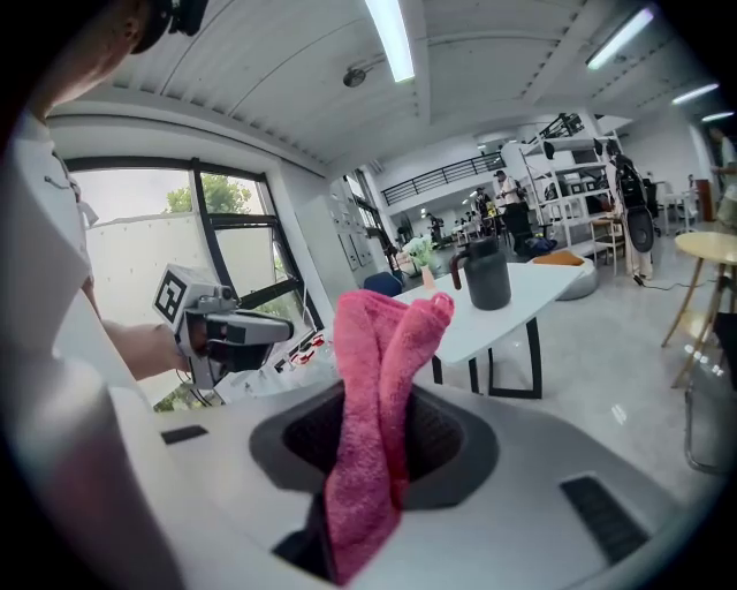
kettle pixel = <487, 273>
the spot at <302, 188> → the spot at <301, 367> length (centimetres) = 226
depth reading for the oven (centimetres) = not in the image
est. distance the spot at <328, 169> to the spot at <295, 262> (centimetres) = 203
